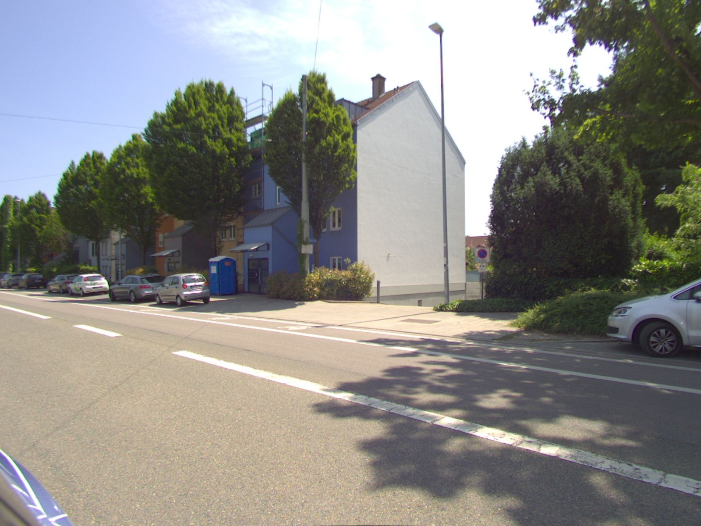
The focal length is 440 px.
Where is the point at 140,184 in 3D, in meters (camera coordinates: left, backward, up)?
(16.57, -35.33, 6.00)

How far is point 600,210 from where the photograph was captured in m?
14.6

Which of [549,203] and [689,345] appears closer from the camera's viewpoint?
[689,345]

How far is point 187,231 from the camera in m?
33.4

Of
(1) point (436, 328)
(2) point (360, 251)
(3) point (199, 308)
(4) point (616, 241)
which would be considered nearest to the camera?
(1) point (436, 328)

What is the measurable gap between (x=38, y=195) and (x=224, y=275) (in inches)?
1790

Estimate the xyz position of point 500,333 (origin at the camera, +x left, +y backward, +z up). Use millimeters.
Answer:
(-3658, -10468, -1675)

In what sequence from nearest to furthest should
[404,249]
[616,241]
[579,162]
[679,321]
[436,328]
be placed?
1. [679,321]
2. [436,328]
3. [616,241]
4. [579,162]
5. [404,249]

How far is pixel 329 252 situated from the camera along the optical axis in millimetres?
25257

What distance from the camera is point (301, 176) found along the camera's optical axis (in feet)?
76.7

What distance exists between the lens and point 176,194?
2655 centimetres

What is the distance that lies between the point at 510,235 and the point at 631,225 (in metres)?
3.80

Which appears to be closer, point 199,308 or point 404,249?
point 199,308

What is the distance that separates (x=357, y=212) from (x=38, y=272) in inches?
1894

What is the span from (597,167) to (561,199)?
1485 millimetres

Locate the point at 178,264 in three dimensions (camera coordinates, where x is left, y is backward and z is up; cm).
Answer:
(1264, -3295, -14)

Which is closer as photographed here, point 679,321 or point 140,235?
point 679,321

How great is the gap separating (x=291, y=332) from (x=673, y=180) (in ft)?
74.8

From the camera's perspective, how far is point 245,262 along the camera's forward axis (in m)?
26.8

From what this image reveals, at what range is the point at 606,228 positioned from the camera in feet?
45.9

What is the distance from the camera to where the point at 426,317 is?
46.5 feet

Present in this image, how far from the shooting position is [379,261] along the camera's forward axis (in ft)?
82.1

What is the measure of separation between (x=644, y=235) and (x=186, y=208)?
23709 millimetres
